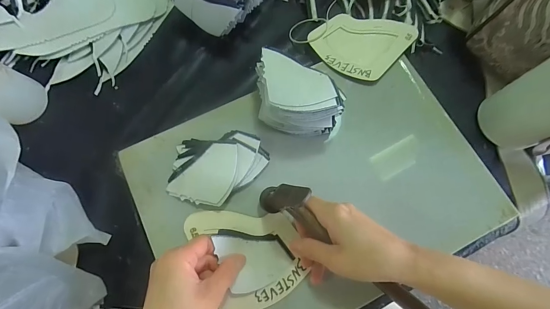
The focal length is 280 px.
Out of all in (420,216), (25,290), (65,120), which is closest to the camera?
(25,290)

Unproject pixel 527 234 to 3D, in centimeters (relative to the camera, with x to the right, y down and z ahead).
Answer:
(98.7, 31.2, 110.7)

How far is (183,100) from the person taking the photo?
0.402 metres

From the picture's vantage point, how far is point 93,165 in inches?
14.34

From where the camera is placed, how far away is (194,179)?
0.331 metres

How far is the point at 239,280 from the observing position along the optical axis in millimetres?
307

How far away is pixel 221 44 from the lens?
1.396 ft

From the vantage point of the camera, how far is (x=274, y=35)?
431 mm

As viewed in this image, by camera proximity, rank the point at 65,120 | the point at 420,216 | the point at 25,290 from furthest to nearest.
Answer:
1. the point at 65,120
2. the point at 420,216
3. the point at 25,290

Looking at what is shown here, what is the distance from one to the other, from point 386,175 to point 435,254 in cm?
12.0

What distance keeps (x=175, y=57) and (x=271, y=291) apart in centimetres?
34.3

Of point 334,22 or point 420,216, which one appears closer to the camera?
point 420,216

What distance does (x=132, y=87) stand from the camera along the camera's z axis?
1.323 ft

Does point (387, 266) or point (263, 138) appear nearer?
point (387, 266)

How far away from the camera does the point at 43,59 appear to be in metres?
0.409

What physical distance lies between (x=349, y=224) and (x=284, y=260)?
95 millimetres

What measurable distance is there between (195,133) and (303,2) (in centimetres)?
26.9

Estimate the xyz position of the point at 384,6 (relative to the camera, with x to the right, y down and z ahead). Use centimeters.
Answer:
(16.1, -21.9, 41.9)

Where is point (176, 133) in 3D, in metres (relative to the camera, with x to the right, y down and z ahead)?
(-0.127, -0.027, 0.367)

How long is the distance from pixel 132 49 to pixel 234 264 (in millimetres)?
337

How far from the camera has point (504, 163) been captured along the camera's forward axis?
1.238 feet

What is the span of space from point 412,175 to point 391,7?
0.819 feet
